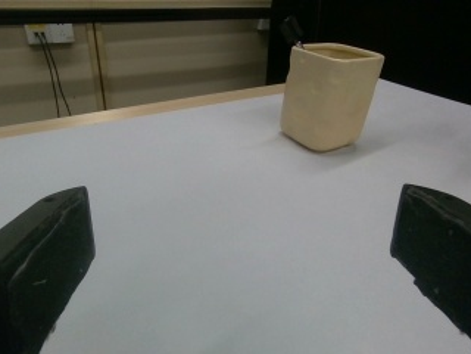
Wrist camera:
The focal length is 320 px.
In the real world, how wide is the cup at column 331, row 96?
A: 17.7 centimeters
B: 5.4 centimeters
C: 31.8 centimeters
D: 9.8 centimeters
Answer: D
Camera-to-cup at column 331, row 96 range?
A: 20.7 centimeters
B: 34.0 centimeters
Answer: B
